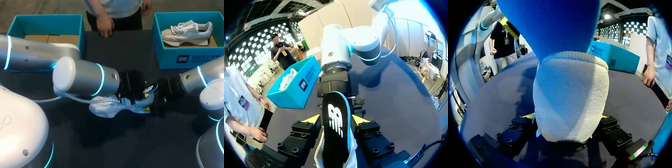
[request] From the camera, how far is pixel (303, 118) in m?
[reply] 0.31m
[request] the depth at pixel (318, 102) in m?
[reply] 0.36m
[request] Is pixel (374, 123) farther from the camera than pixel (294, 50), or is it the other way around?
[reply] pixel (294, 50)
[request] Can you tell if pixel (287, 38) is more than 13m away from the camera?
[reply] no
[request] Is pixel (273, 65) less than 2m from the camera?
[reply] no
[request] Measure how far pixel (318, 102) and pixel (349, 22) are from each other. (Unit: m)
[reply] 1.91m
